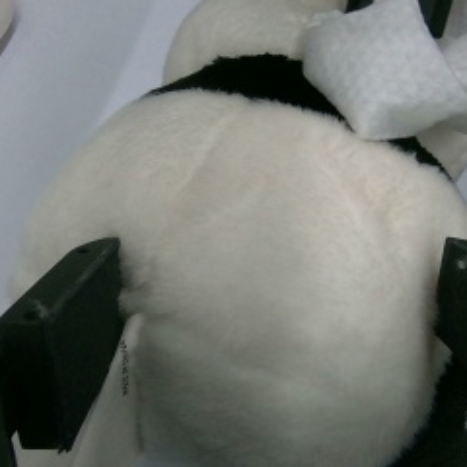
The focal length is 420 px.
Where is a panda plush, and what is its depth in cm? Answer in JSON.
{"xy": [281, 218], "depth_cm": 9.4}
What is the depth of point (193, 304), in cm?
9.3
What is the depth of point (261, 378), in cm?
8.9
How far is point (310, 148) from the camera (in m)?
0.099
